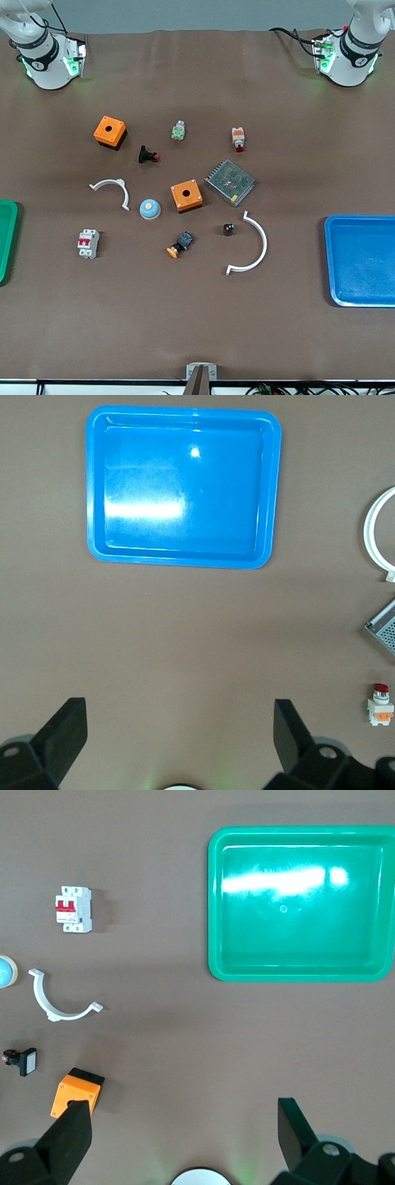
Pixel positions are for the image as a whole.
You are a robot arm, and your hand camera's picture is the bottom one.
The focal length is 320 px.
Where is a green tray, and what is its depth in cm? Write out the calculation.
Pixel: (306, 830)
Opposite edges: (307, 826), (307, 982)
Size in pixels = 982 - 826 = 156 px
Physical size ≈ 26.4 cm
Depth = focal length × physical size / size in pixels = 320 × 26.4 / 156 = 54.2 cm
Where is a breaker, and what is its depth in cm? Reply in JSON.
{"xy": [72, 910], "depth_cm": 52.5}
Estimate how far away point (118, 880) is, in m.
0.575
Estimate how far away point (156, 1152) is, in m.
0.707
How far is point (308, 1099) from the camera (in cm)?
66.4
